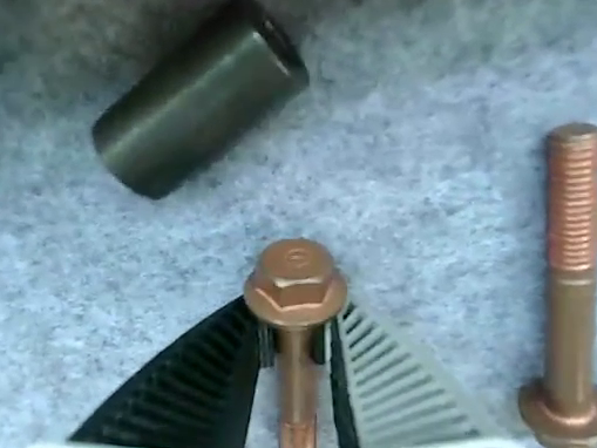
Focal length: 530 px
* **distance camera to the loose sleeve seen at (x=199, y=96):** 3.2 in
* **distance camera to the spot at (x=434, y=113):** 3.7 in
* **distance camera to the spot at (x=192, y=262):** 4.5 in
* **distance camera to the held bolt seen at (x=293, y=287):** 4.0 in
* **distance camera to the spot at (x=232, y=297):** 4.6 in
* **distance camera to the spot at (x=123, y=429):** 3.2 in
